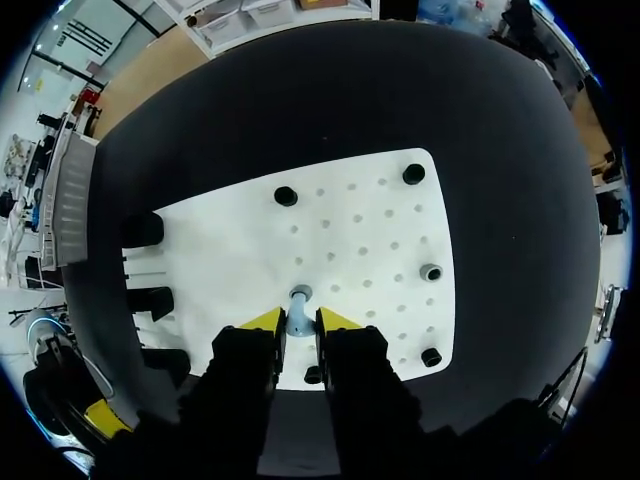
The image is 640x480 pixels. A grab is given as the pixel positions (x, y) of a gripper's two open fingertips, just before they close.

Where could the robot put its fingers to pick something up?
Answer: [[161, 272], [184, 326]]

